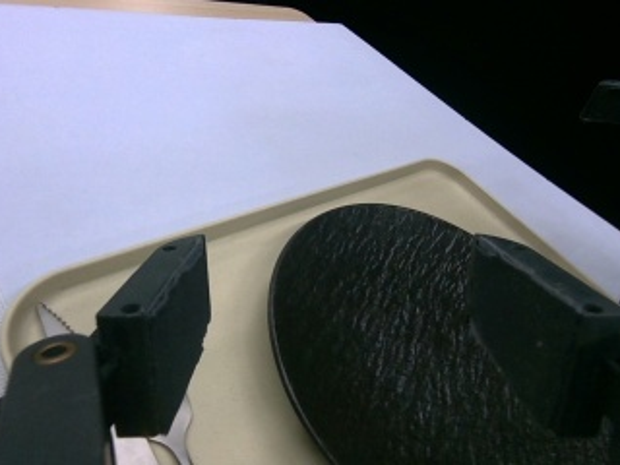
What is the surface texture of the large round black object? Rough and rippled, like slate
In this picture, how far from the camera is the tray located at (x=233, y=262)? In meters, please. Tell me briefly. Around 0.251 m.
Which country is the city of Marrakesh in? Morocco
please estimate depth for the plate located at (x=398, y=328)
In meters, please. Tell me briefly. Maybe 0.247 m.
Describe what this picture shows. A gripper's two dark fingers are held over a beige tray with a black textured plate and some metal cutlery, resting on a white surface.
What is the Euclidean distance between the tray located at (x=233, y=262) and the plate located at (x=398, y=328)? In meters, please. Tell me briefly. Straight line: 0.105 m.
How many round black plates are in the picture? There is one round black plate.
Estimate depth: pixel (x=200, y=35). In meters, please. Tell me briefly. About 0.453 m from the camera.
